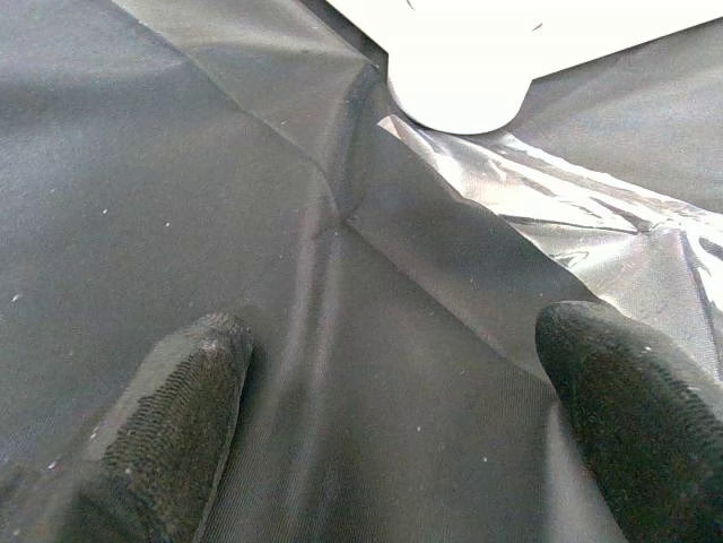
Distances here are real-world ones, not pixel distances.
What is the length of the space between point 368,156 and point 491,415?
0.088 m

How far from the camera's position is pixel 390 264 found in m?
0.120

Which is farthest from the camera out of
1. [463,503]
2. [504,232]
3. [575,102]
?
[575,102]

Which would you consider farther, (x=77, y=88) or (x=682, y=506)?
(x=77, y=88)

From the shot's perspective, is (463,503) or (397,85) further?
(397,85)

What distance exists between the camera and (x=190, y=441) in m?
0.069

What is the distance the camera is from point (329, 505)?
87 mm

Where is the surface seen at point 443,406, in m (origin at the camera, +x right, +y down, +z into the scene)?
(0.017, 0.029, 0.099)

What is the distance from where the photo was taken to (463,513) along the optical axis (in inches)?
3.44

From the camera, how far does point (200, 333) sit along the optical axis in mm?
84

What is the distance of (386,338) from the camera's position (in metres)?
0.109

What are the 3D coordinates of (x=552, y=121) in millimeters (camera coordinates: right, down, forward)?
(69, -55, 167)

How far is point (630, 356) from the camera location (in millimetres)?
71

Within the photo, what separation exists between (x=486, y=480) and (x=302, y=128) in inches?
4.57

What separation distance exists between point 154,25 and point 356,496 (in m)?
0.180

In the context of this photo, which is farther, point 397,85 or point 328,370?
point 397,85

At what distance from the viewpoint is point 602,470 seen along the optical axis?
0.079 meters

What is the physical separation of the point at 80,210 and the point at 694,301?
0.522 feet

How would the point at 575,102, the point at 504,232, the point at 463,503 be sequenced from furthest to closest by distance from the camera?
the point at 575,102, the point at 504,232, the point at 463,503

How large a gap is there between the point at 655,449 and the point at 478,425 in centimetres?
3.6

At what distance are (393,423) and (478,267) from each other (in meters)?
0.047

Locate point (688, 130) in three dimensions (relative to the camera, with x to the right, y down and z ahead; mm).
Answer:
(119, -52, 168)

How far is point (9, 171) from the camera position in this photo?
0.121 meters
